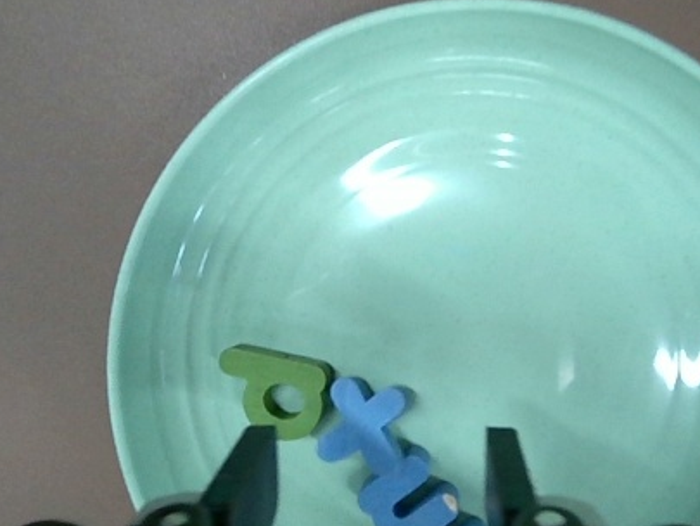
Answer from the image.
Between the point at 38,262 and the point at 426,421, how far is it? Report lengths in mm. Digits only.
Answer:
133
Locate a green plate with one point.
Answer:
553,154
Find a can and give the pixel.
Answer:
Not visible
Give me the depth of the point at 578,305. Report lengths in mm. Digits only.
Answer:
191
